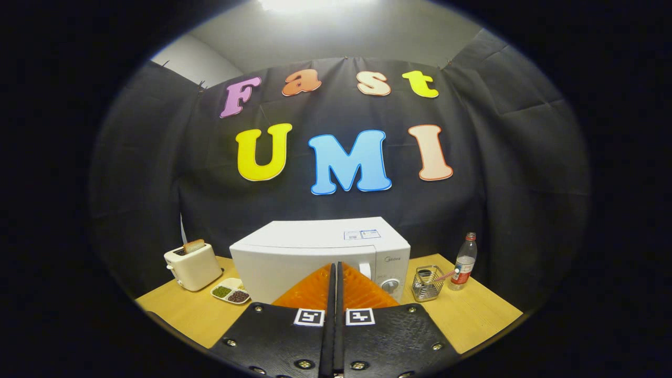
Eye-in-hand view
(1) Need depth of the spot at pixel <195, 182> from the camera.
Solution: 0.693 metres
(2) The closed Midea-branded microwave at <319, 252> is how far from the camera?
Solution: 0.293 metres
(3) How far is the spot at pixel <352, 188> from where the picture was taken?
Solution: 0.721 metres
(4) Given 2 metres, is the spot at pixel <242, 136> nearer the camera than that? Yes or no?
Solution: yes
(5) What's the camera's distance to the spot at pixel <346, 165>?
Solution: 0.721 metres
